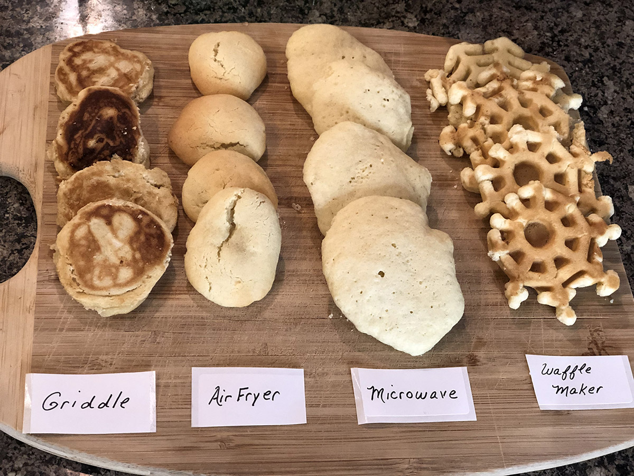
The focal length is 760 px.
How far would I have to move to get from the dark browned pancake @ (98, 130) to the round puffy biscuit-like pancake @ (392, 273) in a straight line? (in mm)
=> The distance is about 225 mm.
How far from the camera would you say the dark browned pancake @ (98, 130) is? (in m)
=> Maybe 0.529 m.
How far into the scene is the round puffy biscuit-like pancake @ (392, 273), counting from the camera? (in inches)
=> Roughly 19.5 in.
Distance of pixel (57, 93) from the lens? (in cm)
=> Close to 56.8 cm.
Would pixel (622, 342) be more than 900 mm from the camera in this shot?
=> No.
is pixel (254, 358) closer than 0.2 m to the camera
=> No.
